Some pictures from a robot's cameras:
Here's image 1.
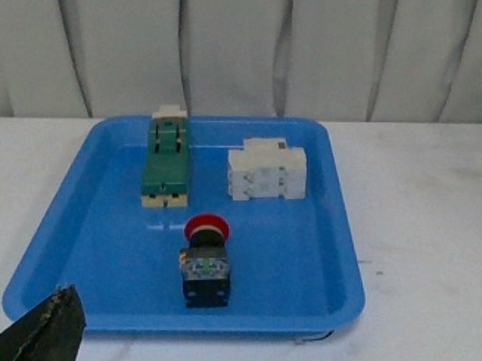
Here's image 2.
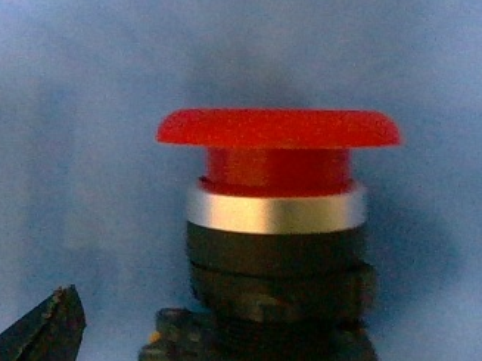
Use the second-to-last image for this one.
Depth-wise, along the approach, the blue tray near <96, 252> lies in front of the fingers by 33.7 cm.
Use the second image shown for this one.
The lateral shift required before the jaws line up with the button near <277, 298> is 0.6 cm left.
